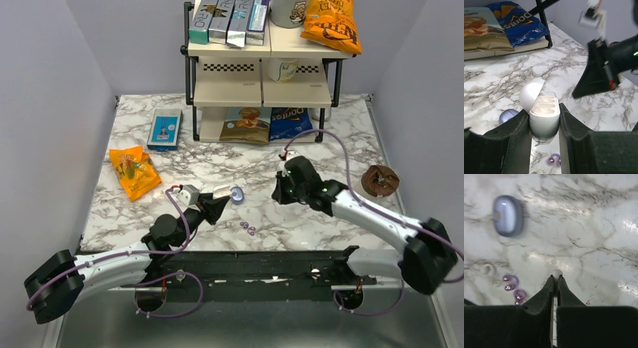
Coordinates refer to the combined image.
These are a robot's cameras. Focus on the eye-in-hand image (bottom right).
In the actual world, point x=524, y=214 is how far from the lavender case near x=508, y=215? roughly 2.9 centimeters
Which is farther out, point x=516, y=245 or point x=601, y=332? point x=516, y=245
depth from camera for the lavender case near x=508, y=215 roughly 21.6 centimeters
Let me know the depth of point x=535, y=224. roughly 23.2 centimeters
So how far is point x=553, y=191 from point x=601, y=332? roughly 21.9 centimeters
